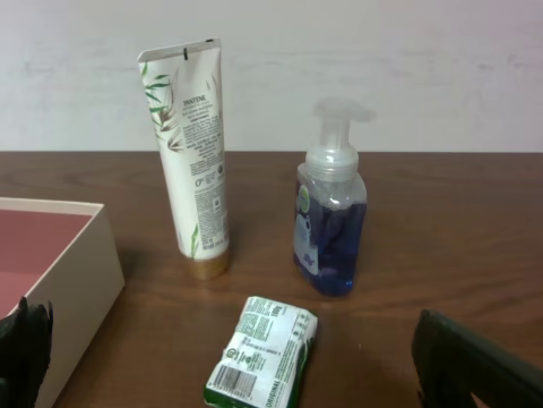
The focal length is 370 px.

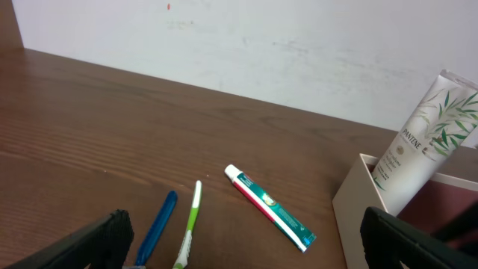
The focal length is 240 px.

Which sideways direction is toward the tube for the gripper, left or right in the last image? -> Right.
